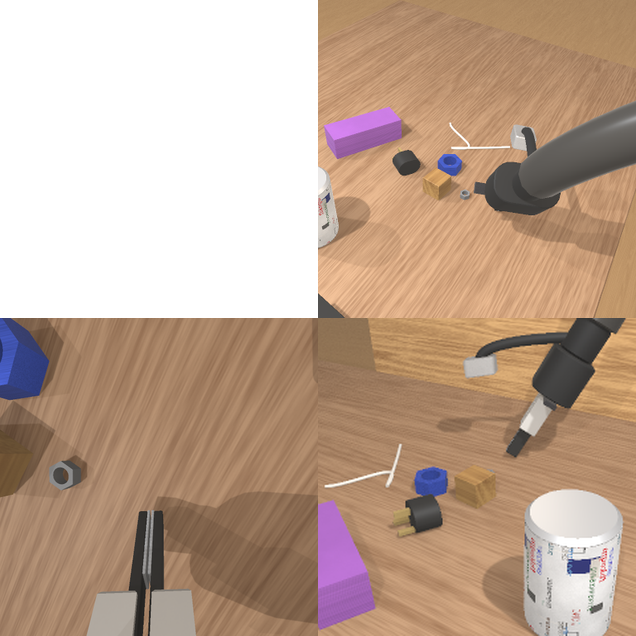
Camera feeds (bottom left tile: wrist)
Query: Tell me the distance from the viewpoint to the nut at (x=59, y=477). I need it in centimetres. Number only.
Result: 12.4
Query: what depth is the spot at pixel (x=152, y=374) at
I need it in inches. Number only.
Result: 4.2
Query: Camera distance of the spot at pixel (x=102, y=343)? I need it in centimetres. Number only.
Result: 11.0
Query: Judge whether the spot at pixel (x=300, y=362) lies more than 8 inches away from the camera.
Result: No.
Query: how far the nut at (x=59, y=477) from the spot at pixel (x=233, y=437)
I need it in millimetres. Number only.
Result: 112
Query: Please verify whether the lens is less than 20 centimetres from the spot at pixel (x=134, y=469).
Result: Yes.
